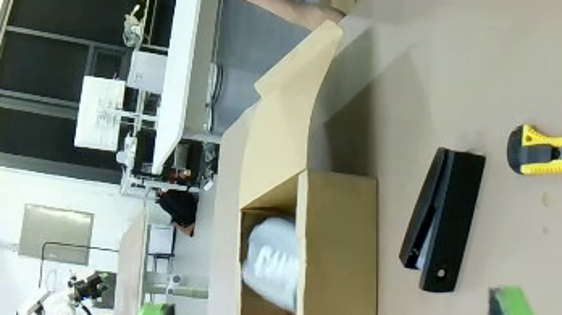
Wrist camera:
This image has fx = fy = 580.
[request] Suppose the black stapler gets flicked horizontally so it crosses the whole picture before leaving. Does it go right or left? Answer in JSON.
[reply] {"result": "left"}
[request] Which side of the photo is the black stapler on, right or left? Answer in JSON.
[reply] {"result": "right"}
